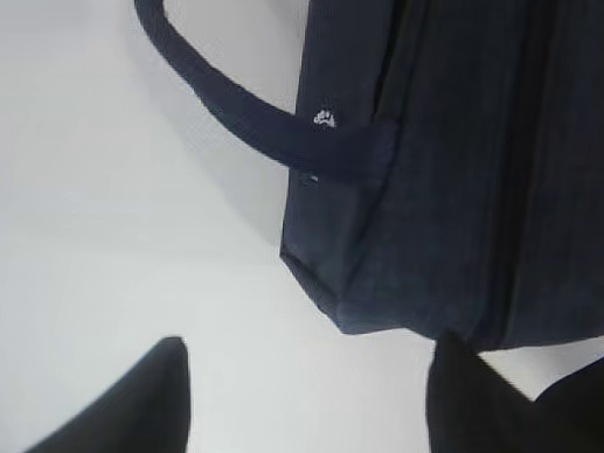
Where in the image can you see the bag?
[474, 162]
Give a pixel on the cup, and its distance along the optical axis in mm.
can't see any cup
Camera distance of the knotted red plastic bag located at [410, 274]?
knotted red plastic bag not found
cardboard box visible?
nope
